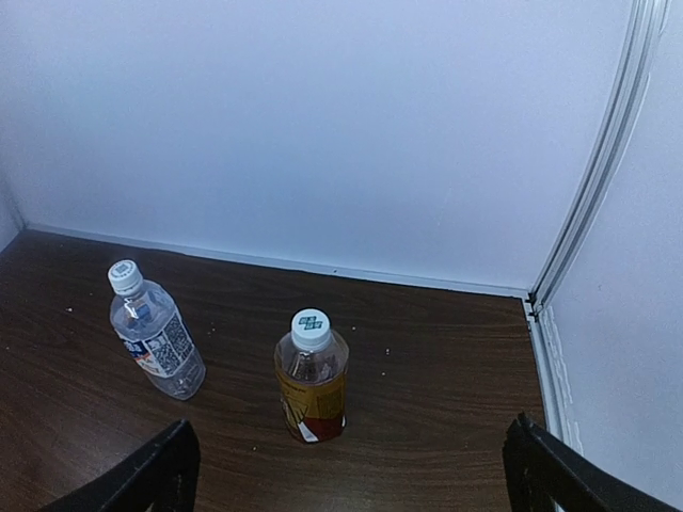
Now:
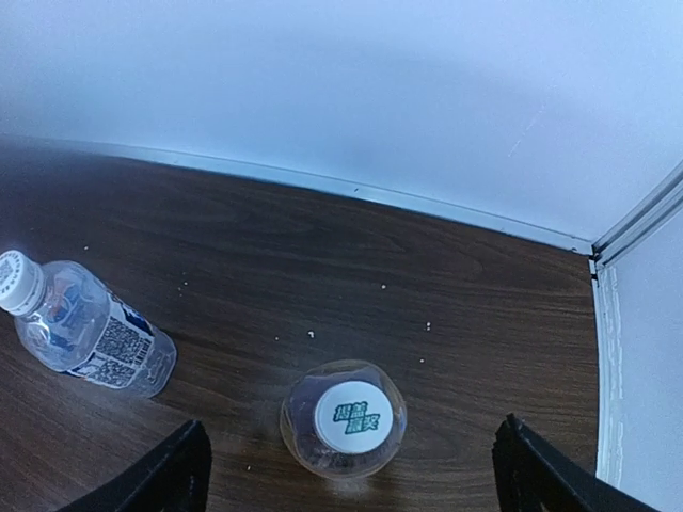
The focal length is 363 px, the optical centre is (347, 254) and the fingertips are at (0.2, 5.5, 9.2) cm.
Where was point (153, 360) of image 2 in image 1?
[192, 362]
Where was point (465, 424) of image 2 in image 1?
[421, 416]
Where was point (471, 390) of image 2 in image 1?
[424, 393]
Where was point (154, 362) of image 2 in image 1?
[192, 365]
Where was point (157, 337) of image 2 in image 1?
[196, 349]
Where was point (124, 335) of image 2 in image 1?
[179, 330]
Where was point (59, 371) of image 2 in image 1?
[136, 340]
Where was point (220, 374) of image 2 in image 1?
[236, 386]
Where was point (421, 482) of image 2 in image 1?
[387, 459]
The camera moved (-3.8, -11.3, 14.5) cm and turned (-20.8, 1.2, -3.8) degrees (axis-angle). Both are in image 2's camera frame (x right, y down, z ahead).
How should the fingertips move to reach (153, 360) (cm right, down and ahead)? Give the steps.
In image 1: (192, 362)
Lens distortion: noticeable, but triangulation still works here
Without the rotation = (192, 362) rotated by (20.8, -1.2, 3.8) degrees = (186, 217)
Shift in y = 217 − 360 = -143 px
Pixels from centre = 217 − 254 = -37 px
Depth = (focal length × move down − pixels from centre × move ahead) ÷ shift = (363 × (-11.3) − (-37) × 14.5) ÷ (-143) = (-4101.9 − (-536.5)) ÷ (-143) = -3565.4 ÷ (-143) = 24.9 cm
Right of the camera ≈ -15.3 cm
Down from the camera ≈ 8.3 cm
From the fingertips = (right, down, depth) − fingertips = (-15.3, 8.3, 24.9) − (0.2, 5.5, 9.2) = (-15.5, 2.8, 15.7) cm
Between the fingers? no
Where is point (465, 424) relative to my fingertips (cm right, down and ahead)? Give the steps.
In image 1: (421, 416)
Lens distortion: noticeable, but triangulation still works here
Without the rotation = (421, 416) rotated by (20.8, -1.2, 3.8) degrees = (401, 278)
Shift in y = 278 − 424 = -146 px
Pixels from centre = 278 − 254 = 24 px
Depth = (focal length × move down − pixels from centre × move ahead) ÷ shift = (363 × (-11.3) − 24 × 14.5) ÷ (-146) = (-4101.9 − 348) ÷ (-146) = -4449.9 ÷ (-146) = 30.5 cm
Right of the camera ≈ 11.2 cm
Down from the camera ≈ 16.1 cm
From the fingertips = (right, down, depth) − fingertips = (11.2, 16.1, 30.5) − (0.2, 5.5, 9.2) = (11.0, 10.6, 21.3) cm
Between the fingers? no
